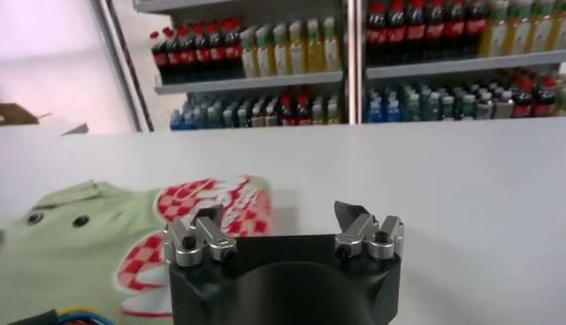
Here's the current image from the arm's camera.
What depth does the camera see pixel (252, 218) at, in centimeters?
28.3 centimeters.
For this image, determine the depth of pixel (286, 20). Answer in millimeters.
1489 millimeters.
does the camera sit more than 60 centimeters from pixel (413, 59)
Yes.
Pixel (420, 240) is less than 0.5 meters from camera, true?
Yes.
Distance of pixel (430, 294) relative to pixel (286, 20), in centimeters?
152.7 centimeters.
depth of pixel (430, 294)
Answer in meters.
0.215 meters.
